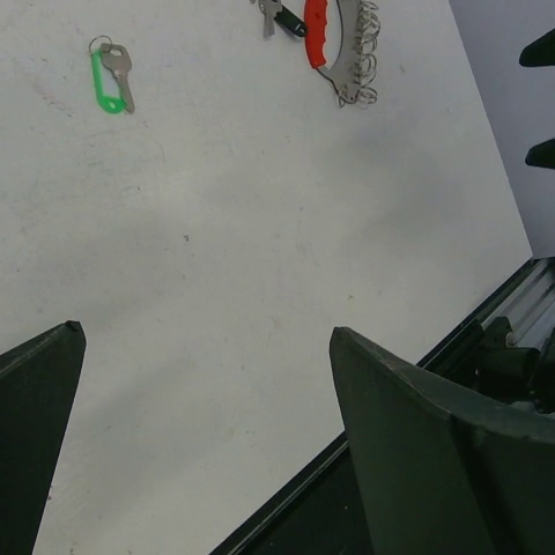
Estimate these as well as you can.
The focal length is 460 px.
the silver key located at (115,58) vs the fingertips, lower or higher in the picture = higher
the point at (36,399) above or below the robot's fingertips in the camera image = below
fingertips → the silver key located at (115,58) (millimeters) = 279
